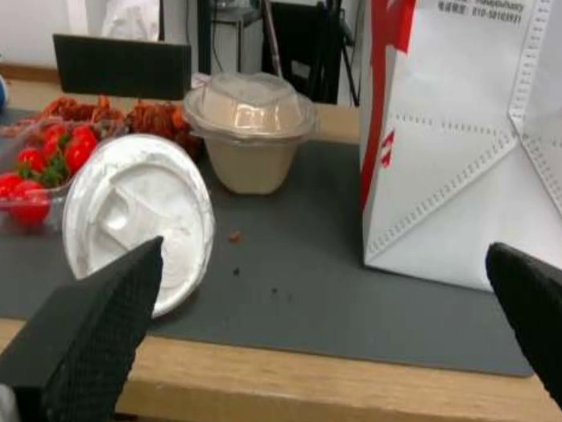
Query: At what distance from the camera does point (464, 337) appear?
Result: 27cm.
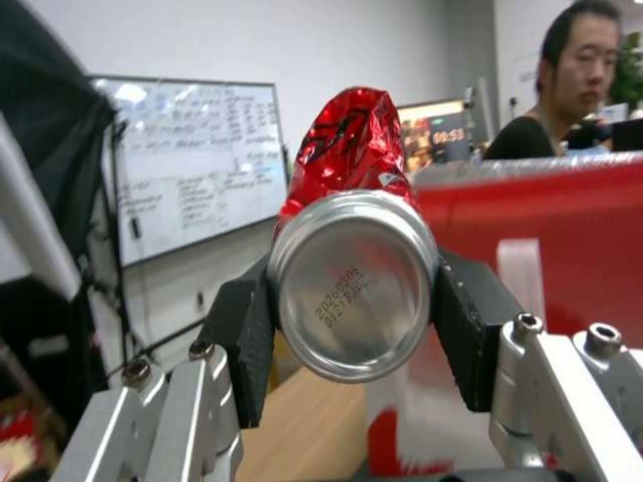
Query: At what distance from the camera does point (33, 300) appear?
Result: 189cm.
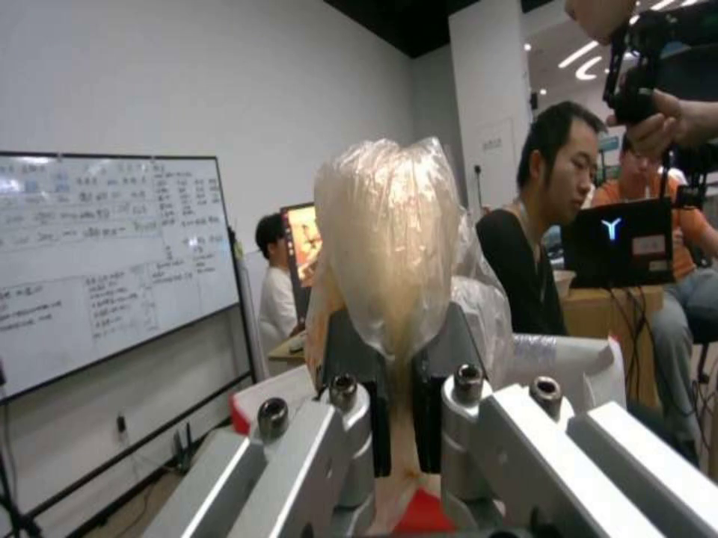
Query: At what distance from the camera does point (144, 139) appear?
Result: 242cm.
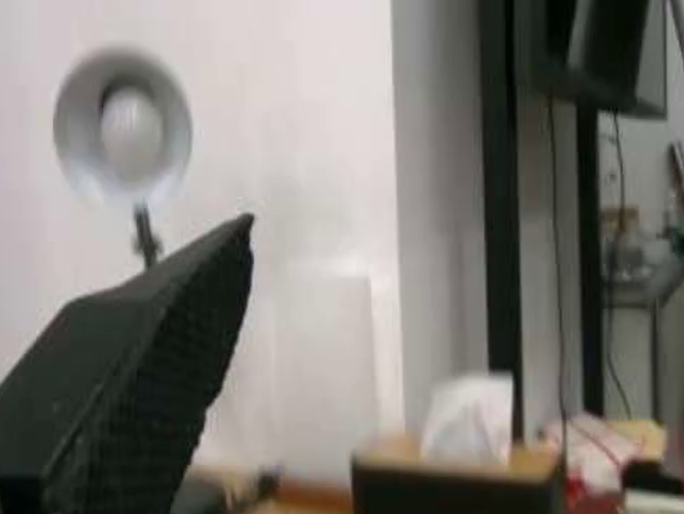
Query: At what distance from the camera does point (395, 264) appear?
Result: 84cm.
